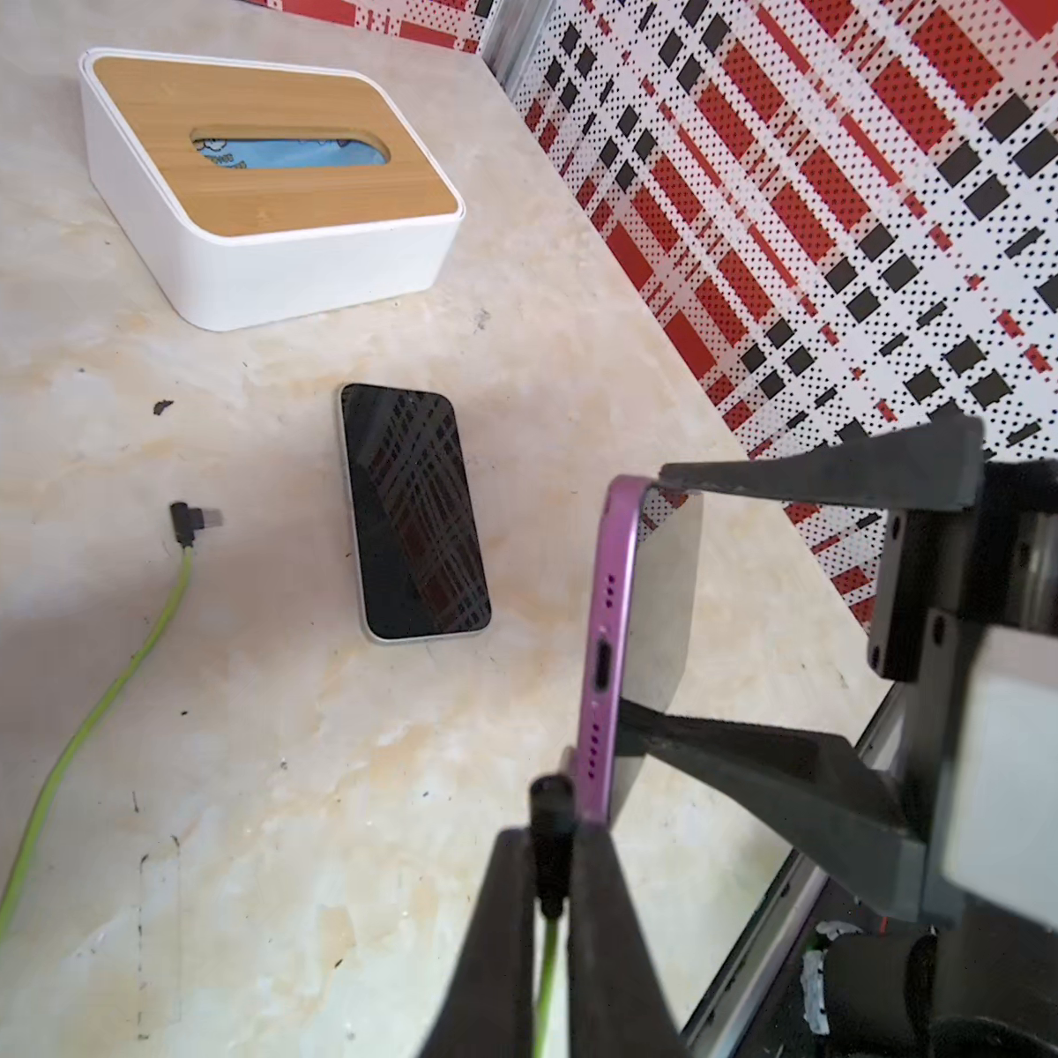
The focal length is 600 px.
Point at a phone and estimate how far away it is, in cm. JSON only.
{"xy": [424, 592], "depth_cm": 31.7}
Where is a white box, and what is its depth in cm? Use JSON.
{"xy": [235, 280], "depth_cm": 30.7}
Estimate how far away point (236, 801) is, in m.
0.241
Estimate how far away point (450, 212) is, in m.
0.382
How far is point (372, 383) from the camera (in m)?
0.368
